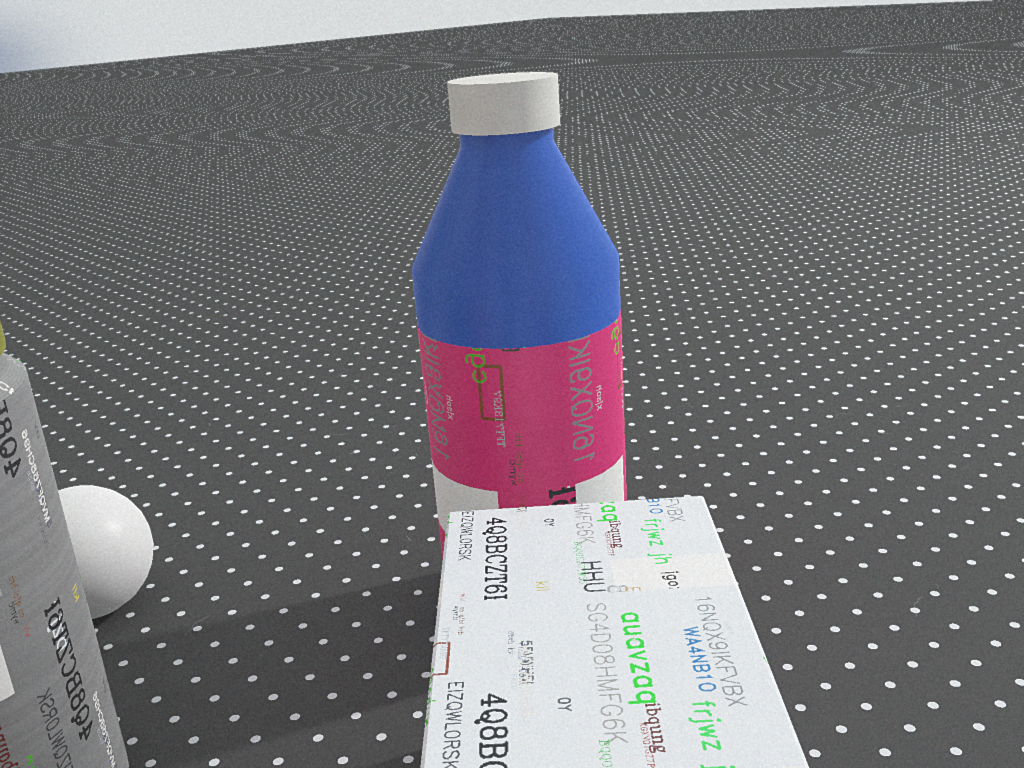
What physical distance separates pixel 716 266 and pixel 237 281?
34.9 centimetres

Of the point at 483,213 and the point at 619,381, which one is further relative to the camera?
the point at 619,381

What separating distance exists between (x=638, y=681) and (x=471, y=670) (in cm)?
3.2

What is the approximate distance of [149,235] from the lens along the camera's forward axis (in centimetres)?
92.6

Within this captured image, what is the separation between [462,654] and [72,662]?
10.0 cm

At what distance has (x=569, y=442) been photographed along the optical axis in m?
0.283

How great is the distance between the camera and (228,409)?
1.678 ft

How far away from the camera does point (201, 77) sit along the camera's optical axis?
3.026 meters

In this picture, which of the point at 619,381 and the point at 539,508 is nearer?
the point at 539,508

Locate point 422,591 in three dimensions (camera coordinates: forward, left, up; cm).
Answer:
(34.4, 3.0, -7.1)

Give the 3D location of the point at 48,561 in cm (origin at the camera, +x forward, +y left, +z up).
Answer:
(22.6, 10.4, -4.0)

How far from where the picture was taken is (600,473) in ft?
0.961

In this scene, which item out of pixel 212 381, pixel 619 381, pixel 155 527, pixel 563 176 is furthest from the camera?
pixel 212 381

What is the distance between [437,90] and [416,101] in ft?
0.655

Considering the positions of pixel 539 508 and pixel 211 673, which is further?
pixel 211 673

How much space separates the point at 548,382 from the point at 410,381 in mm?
264

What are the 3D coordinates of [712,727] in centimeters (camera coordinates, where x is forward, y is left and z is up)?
(17.3, -3.4, -5.9)

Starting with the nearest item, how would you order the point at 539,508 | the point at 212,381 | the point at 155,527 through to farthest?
the point at 539,508 < the point at 155,527 < the point at 212,381

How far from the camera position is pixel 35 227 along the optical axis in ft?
3.279

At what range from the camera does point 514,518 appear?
0.245 metres

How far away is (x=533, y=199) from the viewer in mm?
267

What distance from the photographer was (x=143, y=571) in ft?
1.106

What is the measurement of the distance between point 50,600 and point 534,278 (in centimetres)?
13.9
